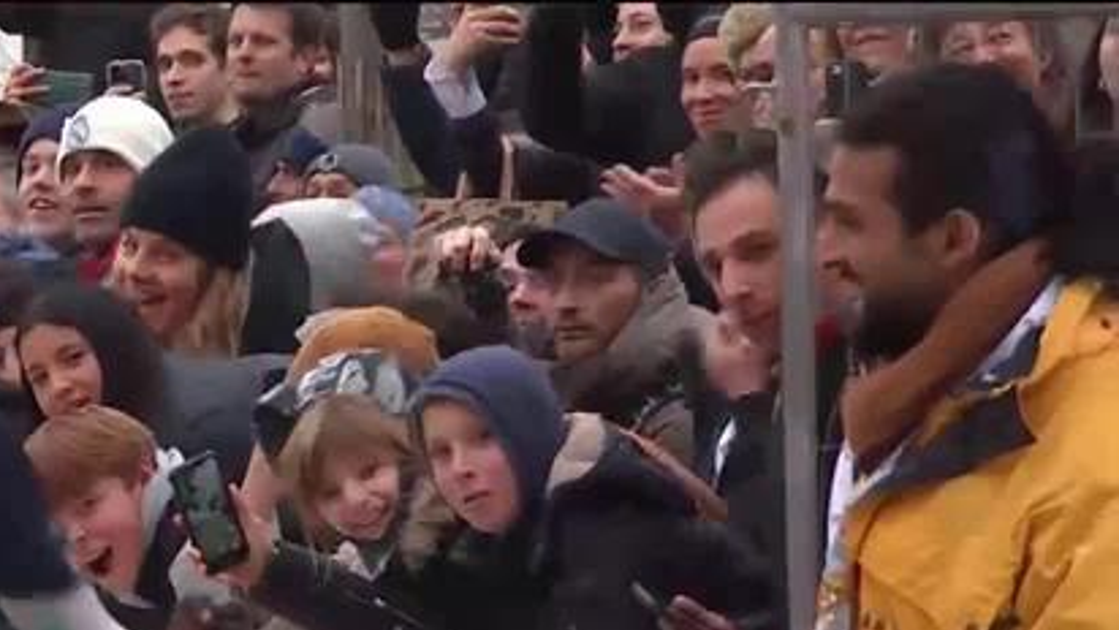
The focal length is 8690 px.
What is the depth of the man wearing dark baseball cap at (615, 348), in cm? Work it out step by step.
Edges: (561, 212), (696, 469)
Physical span ≈ 43.9 cm
Span in pixels = √((696 − 561)² + (469 − 212)²) = 290 px
Distance = focal length × physical span / span in pixels = 8690 × 43.9 / 290 = 1315.5 cm
